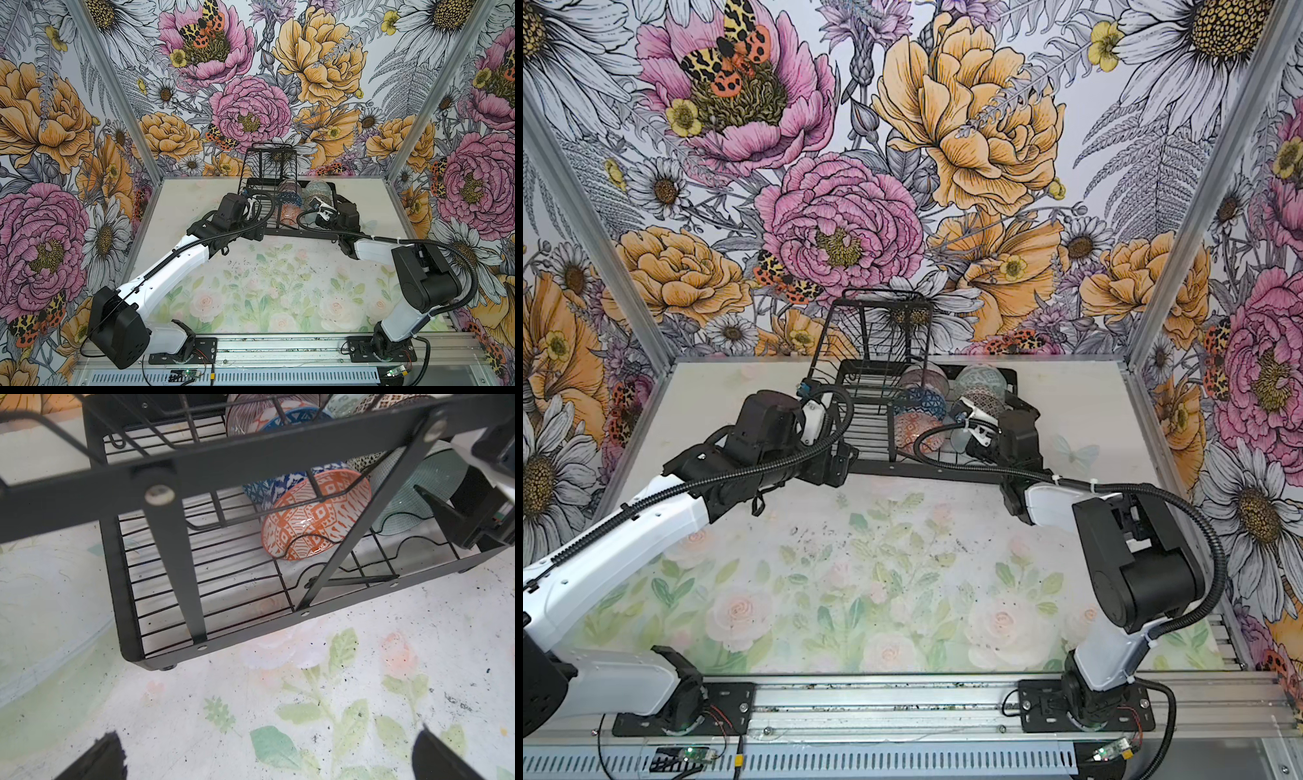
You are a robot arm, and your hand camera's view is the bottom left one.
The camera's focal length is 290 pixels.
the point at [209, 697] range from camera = 29 centimetres
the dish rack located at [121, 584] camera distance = 28 centimetres
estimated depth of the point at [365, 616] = 33 centimetres
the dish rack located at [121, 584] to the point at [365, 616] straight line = 26 centimetres
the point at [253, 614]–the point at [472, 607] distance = 27 centimetres
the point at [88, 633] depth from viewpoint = 31 centimetres
